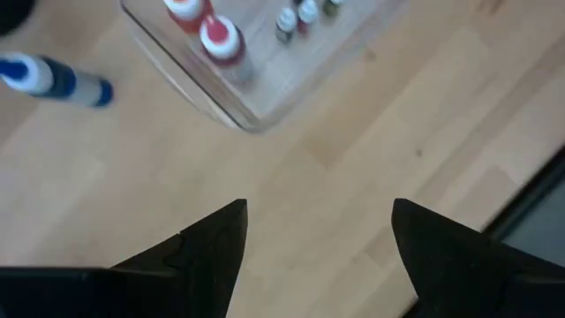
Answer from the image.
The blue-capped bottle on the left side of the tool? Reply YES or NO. YES
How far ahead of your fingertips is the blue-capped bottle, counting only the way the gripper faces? 0.126 m
